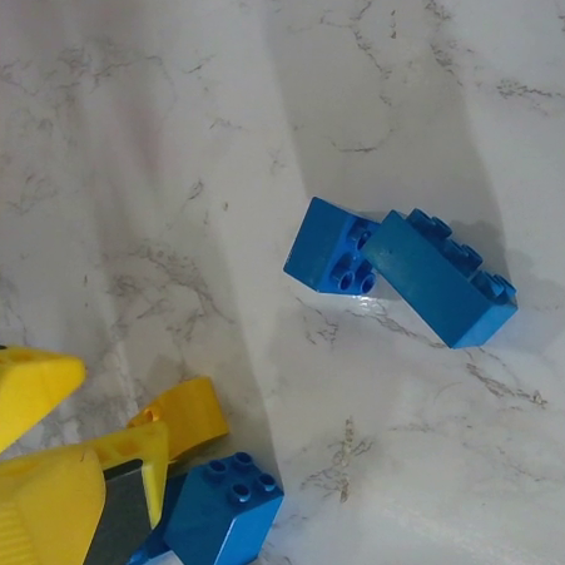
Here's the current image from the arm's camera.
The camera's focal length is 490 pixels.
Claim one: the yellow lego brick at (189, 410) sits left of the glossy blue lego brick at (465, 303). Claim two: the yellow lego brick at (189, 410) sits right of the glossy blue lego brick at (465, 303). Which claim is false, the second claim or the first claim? The second claim
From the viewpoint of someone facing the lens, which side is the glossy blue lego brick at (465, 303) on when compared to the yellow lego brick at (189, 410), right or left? Left
